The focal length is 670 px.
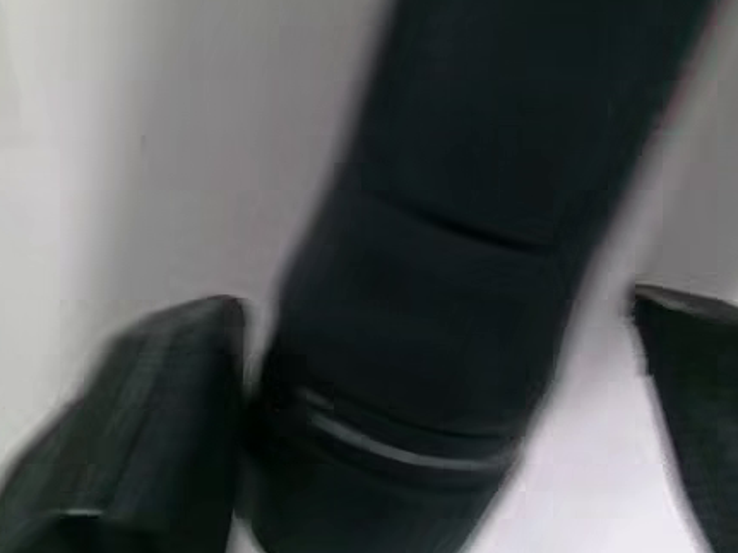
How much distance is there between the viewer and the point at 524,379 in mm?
81

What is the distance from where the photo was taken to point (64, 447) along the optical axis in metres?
0.063

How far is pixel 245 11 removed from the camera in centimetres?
10.1

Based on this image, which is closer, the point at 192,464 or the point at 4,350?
the point at 192,464

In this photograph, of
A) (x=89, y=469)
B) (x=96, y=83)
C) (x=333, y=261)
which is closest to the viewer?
(x=89, y=469)

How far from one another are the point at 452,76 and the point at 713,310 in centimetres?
4.3

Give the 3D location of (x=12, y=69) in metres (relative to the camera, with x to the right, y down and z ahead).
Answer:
(-0.061, -0.035, 0.116)

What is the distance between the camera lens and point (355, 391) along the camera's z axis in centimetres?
8.0

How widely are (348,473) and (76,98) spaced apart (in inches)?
3.09

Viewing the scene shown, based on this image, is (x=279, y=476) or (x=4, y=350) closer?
(x=279, y=476)

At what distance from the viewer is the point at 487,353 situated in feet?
0.255

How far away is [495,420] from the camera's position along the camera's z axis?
0.265 feet

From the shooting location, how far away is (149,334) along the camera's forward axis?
7.9 cm

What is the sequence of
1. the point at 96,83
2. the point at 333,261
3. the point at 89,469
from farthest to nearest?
the point at 96,83
the point at 333,261
the point at 89,469

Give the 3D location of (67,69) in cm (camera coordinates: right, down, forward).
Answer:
(-5.0, -3.4, 11.2)

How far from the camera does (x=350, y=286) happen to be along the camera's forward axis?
8.1 centimetres

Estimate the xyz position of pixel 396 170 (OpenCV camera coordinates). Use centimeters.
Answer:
(0.3, -1.2, 7.7)

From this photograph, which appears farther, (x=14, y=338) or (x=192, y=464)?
(x=14, y=338)

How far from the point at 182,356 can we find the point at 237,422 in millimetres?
14

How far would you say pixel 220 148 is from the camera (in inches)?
4.34

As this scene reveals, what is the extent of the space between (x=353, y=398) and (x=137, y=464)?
0.027 m

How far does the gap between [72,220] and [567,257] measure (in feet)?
0.297
